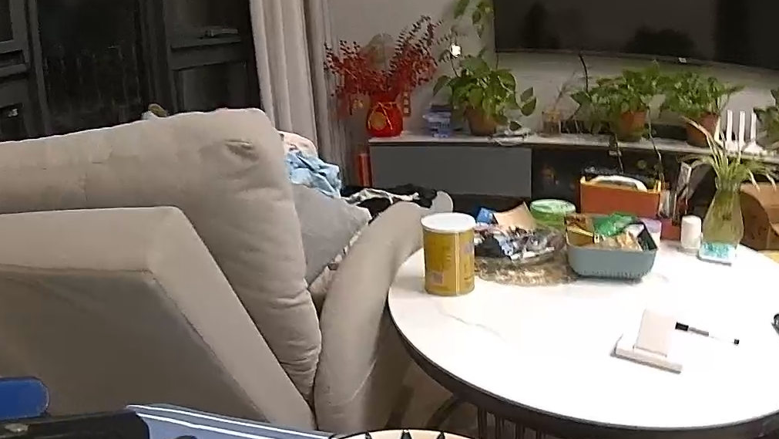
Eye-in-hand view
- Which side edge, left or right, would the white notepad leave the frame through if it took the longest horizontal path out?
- Left
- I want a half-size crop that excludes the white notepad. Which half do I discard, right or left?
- Right
